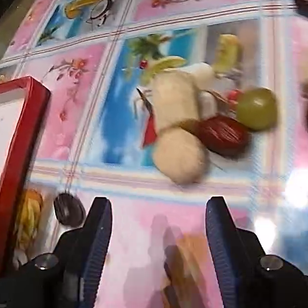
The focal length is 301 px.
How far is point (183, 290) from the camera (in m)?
0.153
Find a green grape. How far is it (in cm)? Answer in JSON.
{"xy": [255, 108], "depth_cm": 16.3}
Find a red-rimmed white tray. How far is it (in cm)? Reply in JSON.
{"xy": [33, 112], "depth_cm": 26.1}
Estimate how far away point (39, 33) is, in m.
0.366
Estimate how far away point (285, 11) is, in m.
0.205
